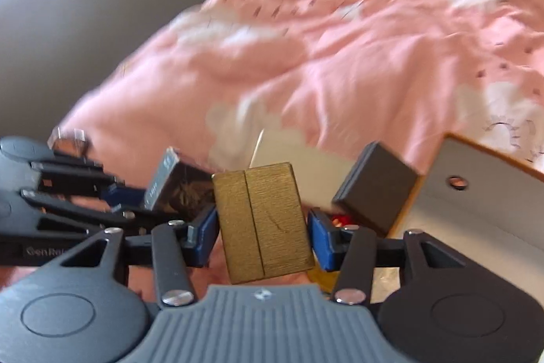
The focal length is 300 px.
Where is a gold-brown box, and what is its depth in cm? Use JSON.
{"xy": [264, 223], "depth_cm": 12.9}
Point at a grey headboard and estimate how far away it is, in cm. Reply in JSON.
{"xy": [92, 8], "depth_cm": 100.0}
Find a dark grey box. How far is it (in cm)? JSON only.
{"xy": [375, 188], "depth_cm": 27.1}
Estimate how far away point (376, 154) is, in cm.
28.0
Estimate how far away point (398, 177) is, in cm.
27.4
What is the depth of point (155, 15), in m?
1.253
